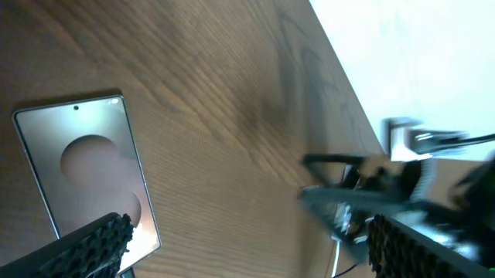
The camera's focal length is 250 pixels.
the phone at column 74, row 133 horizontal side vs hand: Left
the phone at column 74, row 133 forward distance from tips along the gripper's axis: 10.9 cm
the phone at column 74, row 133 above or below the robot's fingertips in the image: Above
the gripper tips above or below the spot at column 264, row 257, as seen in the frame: Above
